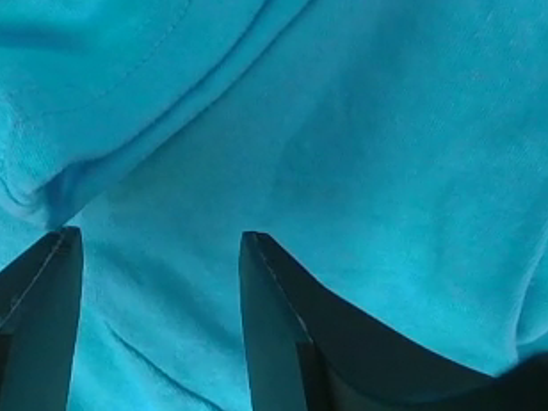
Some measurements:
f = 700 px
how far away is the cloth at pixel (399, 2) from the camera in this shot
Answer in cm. around 14.0 cm
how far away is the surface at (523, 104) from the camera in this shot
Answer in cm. around 14.1 cm
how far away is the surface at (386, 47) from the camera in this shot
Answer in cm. around 14.3 cm
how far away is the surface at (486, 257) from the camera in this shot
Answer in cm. around 15.5 cm
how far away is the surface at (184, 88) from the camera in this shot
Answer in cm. around 13.5 cm
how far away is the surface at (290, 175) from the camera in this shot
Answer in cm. around 15.6 cm
